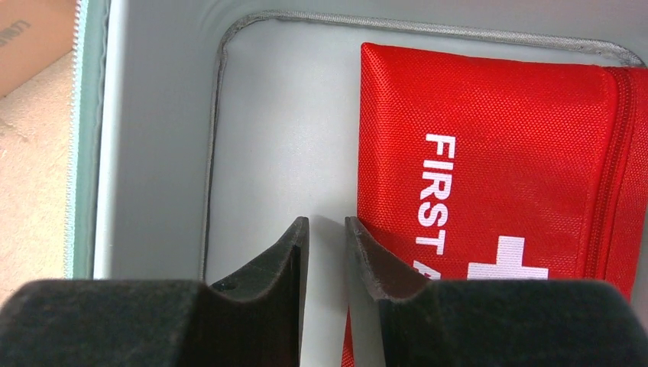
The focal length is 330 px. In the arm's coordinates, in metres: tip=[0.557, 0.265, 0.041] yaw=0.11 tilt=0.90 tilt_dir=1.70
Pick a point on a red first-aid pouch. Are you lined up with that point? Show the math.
Red first-aid pouch: pixel (503, 171)
Spot straight below the gripper: (327, 220)
Error right in the picture ~ 0.075 m
Error up in the picture ~ 0.023 m
Picture right, in the arm's axes = (cos(yaw), sin(yaw)) = (cos(0.11), sin(0.11)) = (0.994, 0.110)
Picture up, in the arm's axes = (-sin(yaw), cos(yaw)) = (-0.110, 0.994)
Move = error right * picture right + error up * picture up = 0.075 * (0.994, 0.110) + 0.023 * (-0.110, 0.994) = (0.072, 0.031) m
New position = tip + move = (0.557, 0.265) + (0.072, 0.031) = (0.629, 0.296) m
Length of the move = sqrt(0.072**2 + 0.031**2) = 0.078 m
Lined up (within 0.02 m)? 0.078 >= 0.02, so no
